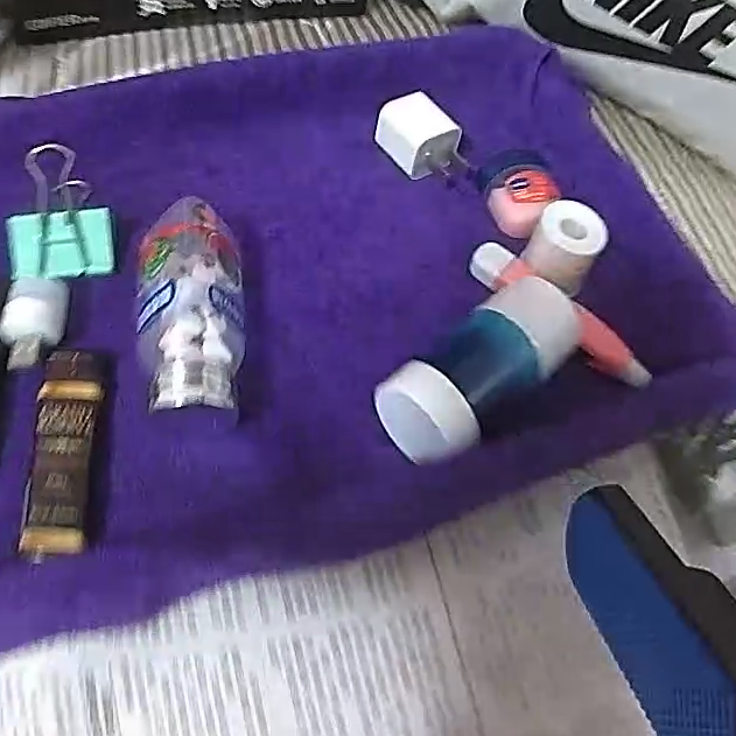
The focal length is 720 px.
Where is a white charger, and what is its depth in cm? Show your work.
Pixel: (420, 134)
Endpoints: (385, 103), (451, 169)
Span in pixels = √((451 - 385)² + (169 - 103)²) = 93 px
Physical span ≈ 4.3 cm
Distance = focal length · physical span / span in pixels = 720 · 4.3 / 93 = 33.3 cm
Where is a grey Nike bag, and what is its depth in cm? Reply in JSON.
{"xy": [726, 1], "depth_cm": 28.3}
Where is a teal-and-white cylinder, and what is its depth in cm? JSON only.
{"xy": [467, 374], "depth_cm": 22.5}
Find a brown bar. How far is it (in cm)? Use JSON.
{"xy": [63, 450], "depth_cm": 23.0}
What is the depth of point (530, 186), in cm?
29.6
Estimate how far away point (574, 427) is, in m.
0.214
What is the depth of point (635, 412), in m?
0.221
